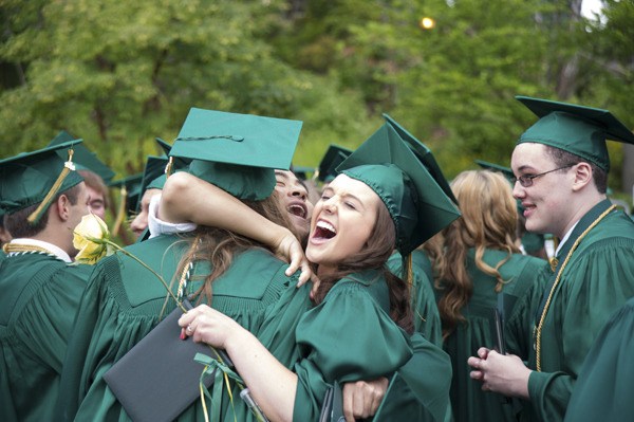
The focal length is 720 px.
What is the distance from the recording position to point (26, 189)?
3830 millimetres

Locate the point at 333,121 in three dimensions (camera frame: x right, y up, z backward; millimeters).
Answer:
(278, 1527, -12266)

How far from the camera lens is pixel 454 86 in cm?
1205

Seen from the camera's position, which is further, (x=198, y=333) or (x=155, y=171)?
(x=155, y=171)

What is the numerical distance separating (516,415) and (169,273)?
1946 mm

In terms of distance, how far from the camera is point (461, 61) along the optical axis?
1235cm

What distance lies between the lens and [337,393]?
2.42 meters

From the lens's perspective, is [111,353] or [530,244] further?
[530,244]

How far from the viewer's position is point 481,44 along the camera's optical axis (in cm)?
1195

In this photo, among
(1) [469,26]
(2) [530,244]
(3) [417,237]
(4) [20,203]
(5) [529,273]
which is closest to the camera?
(3) [417,237]

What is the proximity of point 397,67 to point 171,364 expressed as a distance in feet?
71.6

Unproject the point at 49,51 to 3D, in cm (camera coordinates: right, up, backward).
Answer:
(-331, 197, -892)

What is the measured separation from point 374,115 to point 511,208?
58.2 ft

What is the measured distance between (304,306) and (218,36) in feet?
24.6

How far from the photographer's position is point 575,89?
13398 millimetres

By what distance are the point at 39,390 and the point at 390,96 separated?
849 inches

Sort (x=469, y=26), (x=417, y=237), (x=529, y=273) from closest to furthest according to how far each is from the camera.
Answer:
(x=417, y=237), (x=529, y=273), (x=469, y=26)

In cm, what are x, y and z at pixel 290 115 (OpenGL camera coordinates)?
(-42, 147, -1117)

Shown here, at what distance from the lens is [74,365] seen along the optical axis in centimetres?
278

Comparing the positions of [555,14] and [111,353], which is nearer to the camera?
[111,353]

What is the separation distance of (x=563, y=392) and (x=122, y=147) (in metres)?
8.00

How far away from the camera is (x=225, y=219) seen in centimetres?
275

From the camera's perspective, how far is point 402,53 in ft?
55.9
